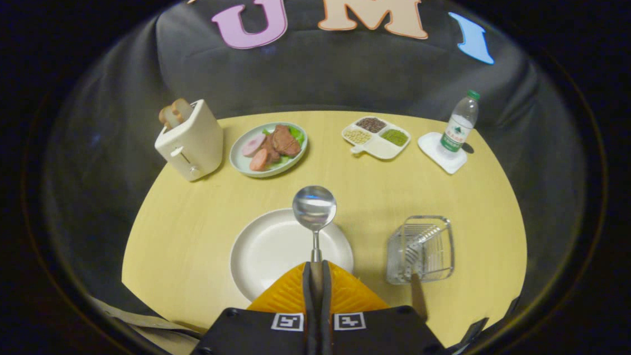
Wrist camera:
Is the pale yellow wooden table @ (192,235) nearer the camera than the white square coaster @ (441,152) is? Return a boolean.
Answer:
true
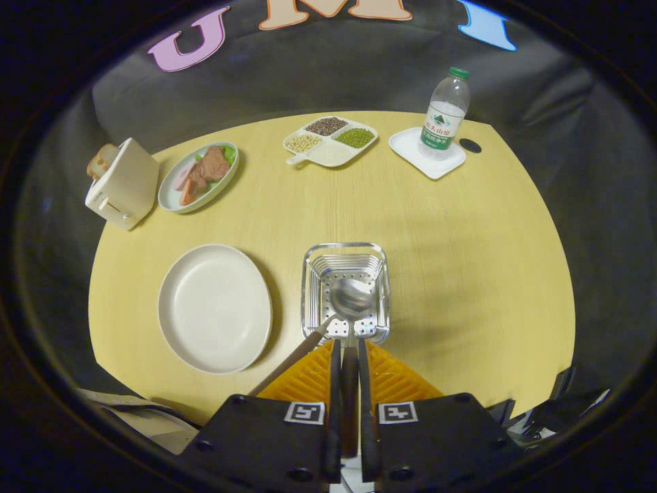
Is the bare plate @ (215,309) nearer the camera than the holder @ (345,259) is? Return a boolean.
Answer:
false
